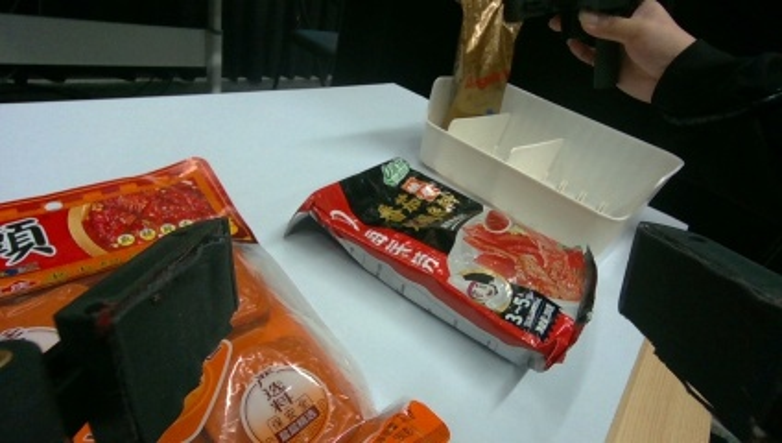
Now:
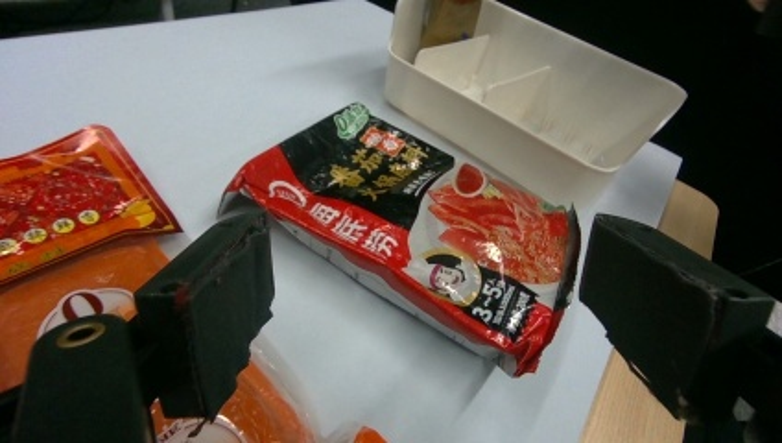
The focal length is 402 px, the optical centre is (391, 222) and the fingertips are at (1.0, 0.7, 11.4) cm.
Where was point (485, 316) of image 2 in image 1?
[517, 320]
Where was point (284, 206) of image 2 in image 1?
[345, 228]
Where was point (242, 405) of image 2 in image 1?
[317, 364]
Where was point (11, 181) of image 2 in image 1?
[131, 193]
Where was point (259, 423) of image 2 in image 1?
[330, 381]
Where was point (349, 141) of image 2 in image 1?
[392, 187]
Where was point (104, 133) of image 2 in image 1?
[201, 164]
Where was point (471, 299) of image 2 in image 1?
[503, 308]
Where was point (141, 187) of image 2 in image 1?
[226, 207]
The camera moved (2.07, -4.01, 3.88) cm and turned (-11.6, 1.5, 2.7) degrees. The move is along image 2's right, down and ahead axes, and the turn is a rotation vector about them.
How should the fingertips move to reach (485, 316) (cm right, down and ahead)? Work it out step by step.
In image 1: (517, 320)
Lens distortion: small
Corrected for the turn = (517, 320) rotated by (11.6, -1.5, -2.7) degrees = (505, 231)
Shift in y = 231 - 316 = -85 px
Pixels from centre = 231 - 222 = 9 px
Depth = (focal length * move down - pixels from centre * move ahead) / shift = (402 * (-4.01) - 9 * 3.88) / (-85) = (-1612.02 - 34.92) / (-85) = -1646.94 / (-85) = 19.4 cm
Right of the camera = (x - centre x) * depth / focal length = (485 - 391) * 19.4 / 402 = 4.5 cm
Down from the camera = (y - centre y) * depth / focal length = (316 - 222) * 19.4 / 402 = 4.5 cm
Offset = (right, down, depth) - fingertips = (4.5, 4.5, 19.4) - (1.0, 0.7, 11.4) = (3.5, 3.8, 8.0) cm
If I closed now, would that point be between the fingertips? no
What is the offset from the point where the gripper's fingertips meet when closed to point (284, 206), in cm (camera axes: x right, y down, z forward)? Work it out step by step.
In image 1: (345, 228)
Lens distortion: small
Corrected for the turn = (345, 228) rotated by (11.6, -1.5, -2.7) degrees = (332, 148)
Shift in y = 148 - 206 = -58 px
Pixels from centre = 148 - 222 = -74 px
Depth = (focal length * move down - pixels from centre * move ahead) / shift = (402 * (-4.01) - (-74) * 3.88) / (-58) = (-1612.02 - (-287.12)) / (-58) = -1324.9 / (-58) = 22.8 cm
Right of the camera = (x - centre x) * depth / focal length = (284 - 391) * 22.8 / 402 = -6.1 cm
Down from the camera = (y - centre y) * depth / focal length = (206 - 222) * 22.8 / 402 = -0.9 cm
Offset = (right, down, depth) - fingertips = (-6.1, -0.9, 22.8) - (1.0, 0.7, 11.4) = (-7.1, -1.6, 11.4) cm
If I closed now, would that point be between the fingertips? no
